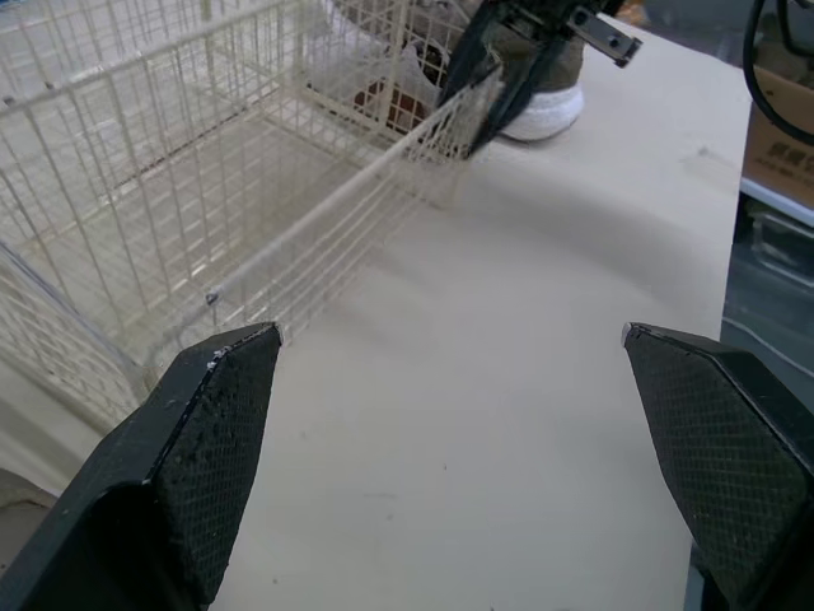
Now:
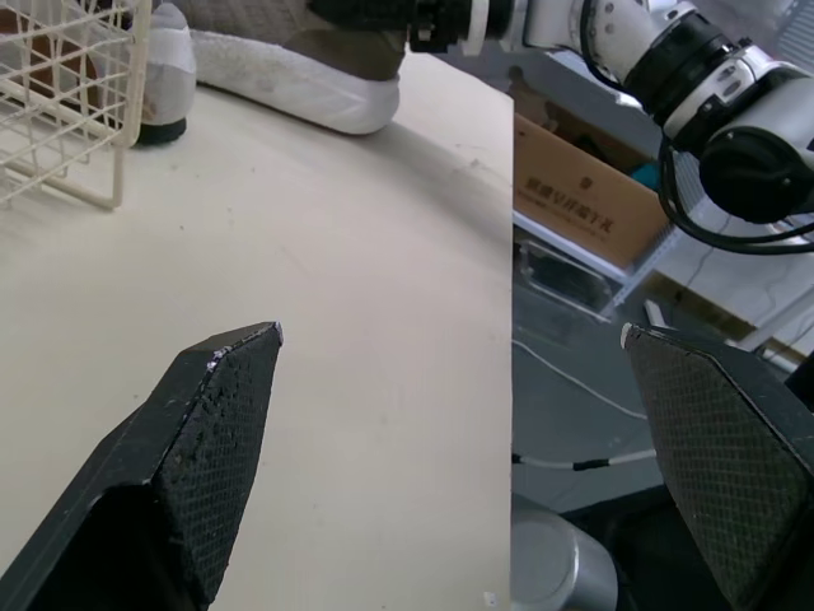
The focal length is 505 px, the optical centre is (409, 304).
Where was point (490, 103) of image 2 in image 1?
[727, 87]
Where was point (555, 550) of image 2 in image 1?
hidden
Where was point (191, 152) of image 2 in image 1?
[480, 165]
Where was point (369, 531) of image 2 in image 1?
[606, 423]
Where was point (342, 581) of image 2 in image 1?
[590, 445]
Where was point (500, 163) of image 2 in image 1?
[731, 152]
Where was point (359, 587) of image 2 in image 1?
[600, 451]
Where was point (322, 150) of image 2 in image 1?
[569, 155]
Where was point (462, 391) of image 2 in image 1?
hidden
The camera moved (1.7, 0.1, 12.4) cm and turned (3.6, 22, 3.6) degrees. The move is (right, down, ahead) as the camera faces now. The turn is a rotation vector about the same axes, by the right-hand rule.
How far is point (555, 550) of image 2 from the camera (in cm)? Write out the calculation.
In image 1: hidden, so can't triangulate
Estimated depth ~ 34.4 cm
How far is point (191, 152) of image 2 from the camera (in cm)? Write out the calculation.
In image 1: (480, 165)
Lens distortion: small
Corrected for the turn = (480, 165) rotated by (-3.6, -22, -3.6) degrees = (275, 198)
Shift in x = 275 - 191 = 84 px
Pixels from centre = 275 - 409 = -134 px
Depth = (focal length * move right - pixels from centre * move ahead) / shift = (505 * 1.7 - (-134) * 12.4) / 84 = (858.5 - (-1661.6)) / 84 = 2520.1 / 84 = 30.0 cm
